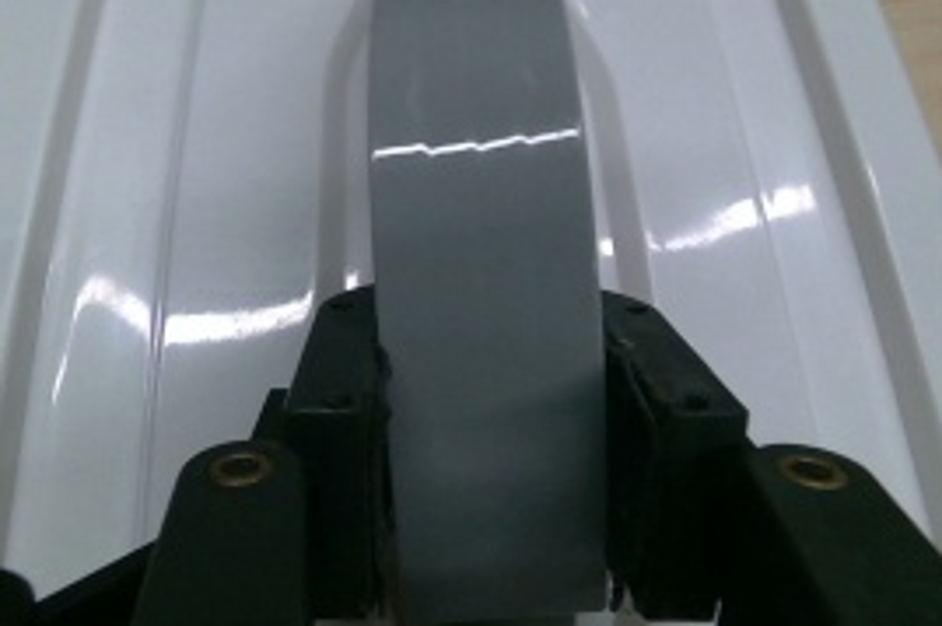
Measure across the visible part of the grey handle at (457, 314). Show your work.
Real size ≈ 2.4 cm
Endpoints: (374, 318), (598, 308)
Apparent size = √((598 − 374)² + (318 − 308)²) = 224 px
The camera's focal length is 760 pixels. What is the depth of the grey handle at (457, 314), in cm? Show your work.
Depth = focal length × real size ÷ apparent size = 760 × 2.4 ÷ 224 = 8.1 cm
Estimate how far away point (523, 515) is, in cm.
8.4
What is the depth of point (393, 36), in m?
0.087
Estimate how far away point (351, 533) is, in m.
0.075
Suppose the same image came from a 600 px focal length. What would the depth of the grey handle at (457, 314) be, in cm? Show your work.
Depth = focal length × real size ÷ apparent size = 600 × 2.4 ÷ 224 = 6.4 cm
